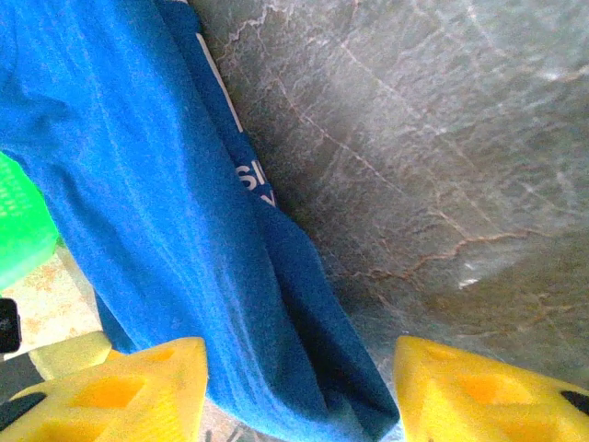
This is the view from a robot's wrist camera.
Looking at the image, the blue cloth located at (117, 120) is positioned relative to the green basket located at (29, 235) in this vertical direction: up.
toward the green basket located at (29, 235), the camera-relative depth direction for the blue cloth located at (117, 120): farther
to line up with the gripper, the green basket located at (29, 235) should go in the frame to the right.
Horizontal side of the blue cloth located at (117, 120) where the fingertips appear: right
